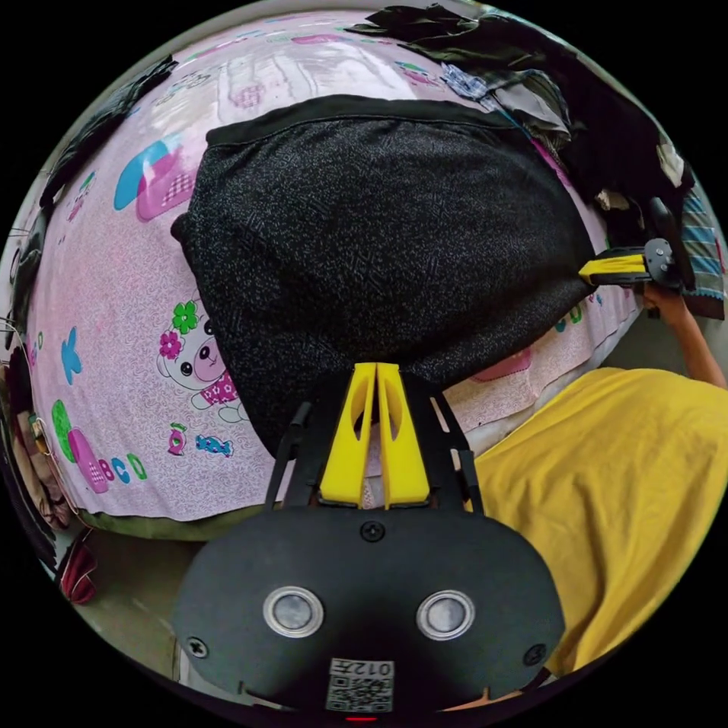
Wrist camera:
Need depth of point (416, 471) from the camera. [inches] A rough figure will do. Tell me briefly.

Somewhere near 3 inches.

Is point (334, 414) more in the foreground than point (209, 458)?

Yes.

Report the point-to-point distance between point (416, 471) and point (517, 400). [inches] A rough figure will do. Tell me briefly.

Approximately 7 inches.

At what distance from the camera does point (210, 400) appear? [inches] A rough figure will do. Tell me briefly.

Roughly 6 inches from the viewpoint.

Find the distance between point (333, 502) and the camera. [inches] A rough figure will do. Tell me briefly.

That's 2 inches.

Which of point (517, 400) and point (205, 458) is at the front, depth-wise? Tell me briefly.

Going with point (205, 458).

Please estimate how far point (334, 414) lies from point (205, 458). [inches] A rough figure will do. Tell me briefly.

Around 6 inches, point to point.

